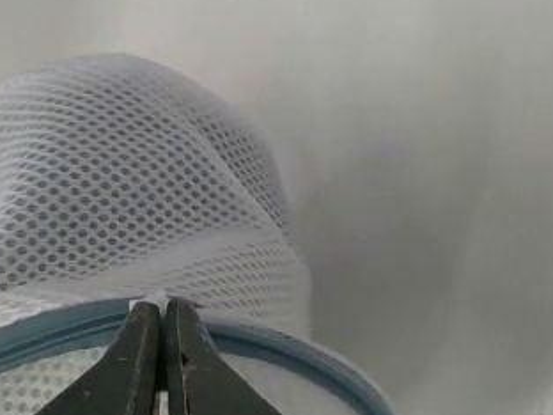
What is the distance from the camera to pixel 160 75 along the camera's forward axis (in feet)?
0.789

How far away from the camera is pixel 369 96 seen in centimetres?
32.8

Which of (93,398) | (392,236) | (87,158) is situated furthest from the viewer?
(392,236)

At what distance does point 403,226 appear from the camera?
1.020 feet

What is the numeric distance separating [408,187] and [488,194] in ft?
0.112

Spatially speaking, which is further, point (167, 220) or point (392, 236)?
point (392, 236)

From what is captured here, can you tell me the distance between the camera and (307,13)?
13.91 inches

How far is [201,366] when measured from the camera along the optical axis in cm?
10.4

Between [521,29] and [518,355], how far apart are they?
0.129 m

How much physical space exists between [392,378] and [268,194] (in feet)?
0.376

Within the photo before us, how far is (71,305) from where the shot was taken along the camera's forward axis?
0.520 ft

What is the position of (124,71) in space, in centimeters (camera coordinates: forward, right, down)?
(23.5, -5.2, -4.7)

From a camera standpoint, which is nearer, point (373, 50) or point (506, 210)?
point (506, 210)

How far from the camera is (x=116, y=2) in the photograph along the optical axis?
0.440 meters

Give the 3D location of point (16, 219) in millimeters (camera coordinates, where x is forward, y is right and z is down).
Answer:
(188, -73, 3)

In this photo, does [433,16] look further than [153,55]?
No

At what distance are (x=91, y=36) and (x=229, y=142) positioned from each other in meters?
0.257

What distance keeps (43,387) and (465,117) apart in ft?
0.700

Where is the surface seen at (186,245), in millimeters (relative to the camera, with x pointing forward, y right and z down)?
(191, -25, 11)

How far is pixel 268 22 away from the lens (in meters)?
0.366

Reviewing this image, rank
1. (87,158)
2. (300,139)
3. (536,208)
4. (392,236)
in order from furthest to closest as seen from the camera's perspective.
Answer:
(300,139) > (392,236) > (536,208) > (87,158)

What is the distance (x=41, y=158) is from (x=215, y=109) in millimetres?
66

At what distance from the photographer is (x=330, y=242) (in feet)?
1.081
